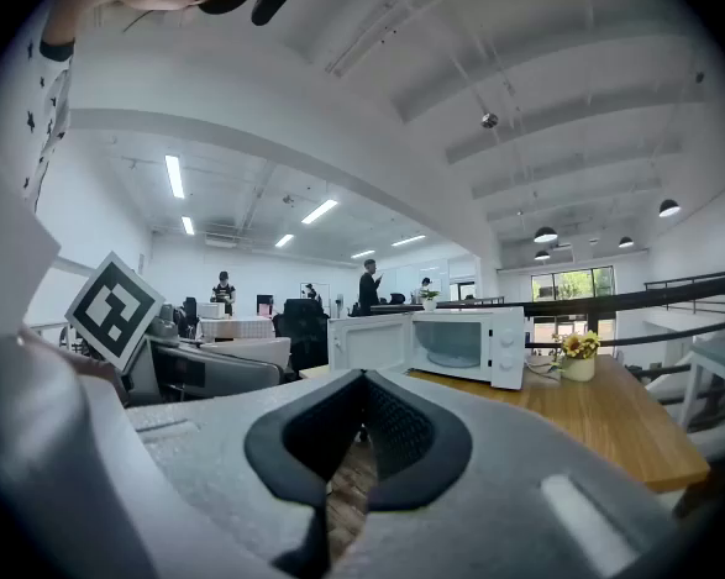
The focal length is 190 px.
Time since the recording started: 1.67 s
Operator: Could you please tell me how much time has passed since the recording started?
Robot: 1.67 seconds
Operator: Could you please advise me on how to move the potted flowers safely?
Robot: Hold the pot firmly by its sides and keep it upright, taking care not to crush the blooms.
Operator: distance pixel [400, 252] and pixel [499, 225]
(Unit: m)
Robot: 3.16 m.
Operator: Looking at this photo, what's the depth of pixel [362, 117] (m)?
Robot: 1.63 m.
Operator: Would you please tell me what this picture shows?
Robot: It shows a fisheye view past dark gripper fingers of a bright, white-walled room with a wooden table, a white appliance with an open door, yellow flowers in a pot, and several people in the background.
